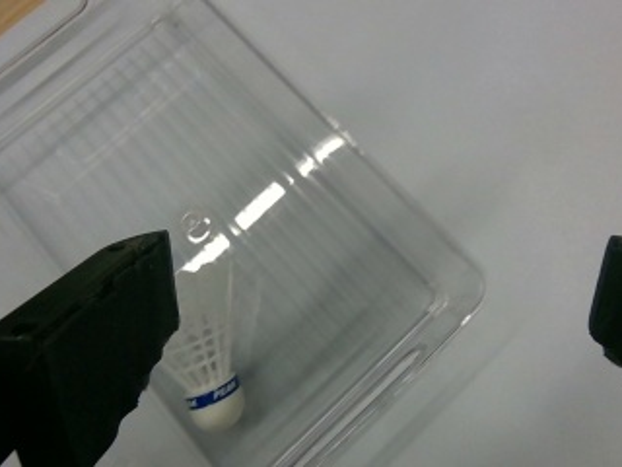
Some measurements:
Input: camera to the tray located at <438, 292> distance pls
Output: 22.5 cm
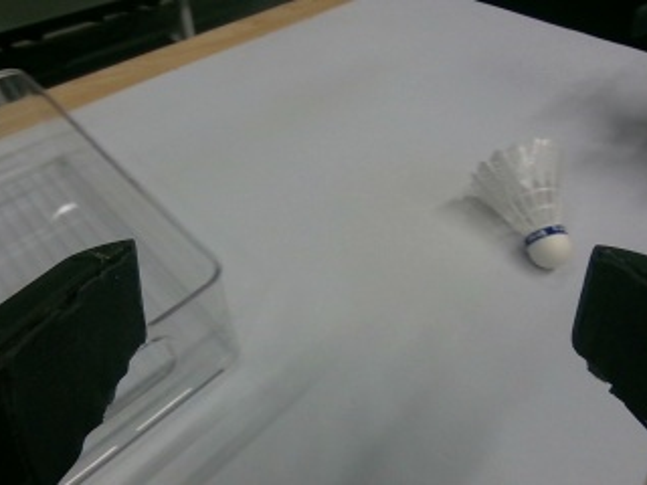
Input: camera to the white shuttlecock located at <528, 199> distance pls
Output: 28.6 cm
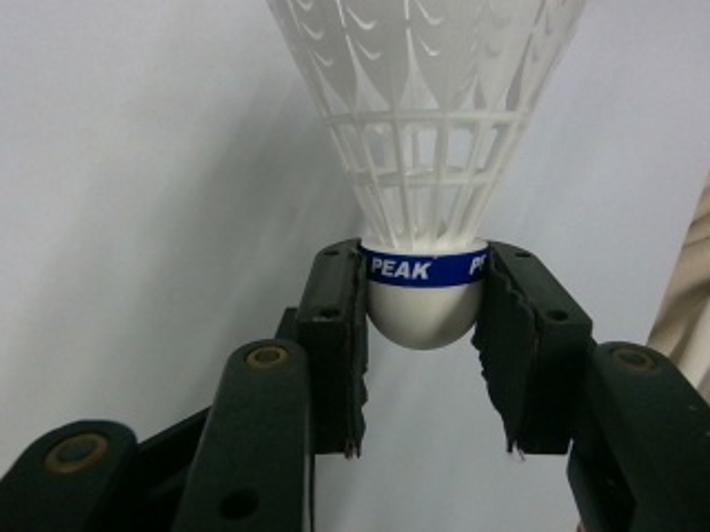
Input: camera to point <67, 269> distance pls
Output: 16.3 cm
